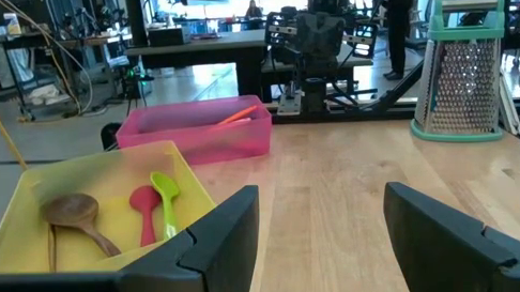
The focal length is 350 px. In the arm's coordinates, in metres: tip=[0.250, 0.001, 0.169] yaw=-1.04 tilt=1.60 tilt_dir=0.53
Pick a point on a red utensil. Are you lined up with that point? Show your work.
Red utensil: at (144, 200)
Going straight down, the gripper lands: below the image
Error right in the image ≈ -0.214 m
Error up in the image ≈ 0.318 m
Image right, in the arm's axes = (cos(yaw), sin(yaw)) = (cos(-1.04), sin(-1.04)) = (0.506, -0.862)
Image up, in the arm's axes = (-sin(yaw), cos(yaw)) = (0.862, 0.506)
Move = error right · image right + error up · image up = -0.214 · (0.506, -0.862) + 0.318 · (0.862, 0.506) = (0.166, 0.345) m
Goal = tip + move = (0.250, 0.001) + (0.166, 0.345) = (0.416, 0.346) m
Length of the move = √(0.166² + 0.345²) = 0.383 m
Lined up (within 0.02 m)? 0.383 ≥ 0.02, so no
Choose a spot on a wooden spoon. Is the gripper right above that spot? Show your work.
Wooden spoon: at (71, 212)
Going straight down, the gripper lands: below the image
Error right in the image ≈ -0.289 m
Error up in the image ≈ 0.275 m
Image right, in the arm's axes = (cos(yaw), sin(yaw)) = (cos(-1.04), sin(-1.04)) = (0.506, -0.862)
Image up, in the arm's axes = (-sin(yaw), cos(yaw)) = (0.862, 0.506)
Move = error right · image right + error up · image up = -0.289 · (0.506, -0.862) + 0.275 · (0.862, 0.506) = (0.091, 0.388) m
Goal = tip + move = (0.250, 0.001) + (0.091, 0.388) = (0.341, 0.389) m
Length of the move = √(0.091² + 0.388²) = 0.399 m
Lined up (within 0.02 m)? 0.399 ≥ 0.02, so no
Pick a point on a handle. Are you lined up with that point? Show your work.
Handle: at (147, 233)
Going straight down, the gripper lands: below the image
Error right in the image ≈ -0.185 m
Error up in the image ≈ 0.248 m
Image right, in the arm's axes = (cos(yaw), sin(yaw)) = (cos(-1.04), sin(-1.04)) = (0.506, -0.862)
Image up, in the arm's axes = (-sin(yaw), cos(yaw)) = (0.862, 0.506)
Move = error right · image right + error up · image up = -0.185 · (0.506, -0.862) + 0.248 · (0.862, 0.506) = (0.120, 0.285) m
Goal = tip + move = (0.250, 0.001) + (0.120, 0.285) = (0.370, 0.286) m
Length of the move = √(0.120² + 0.285²) = 0.309 m
Lined up (within 0.02 m)? 0.309 ≥ 0.02, so no
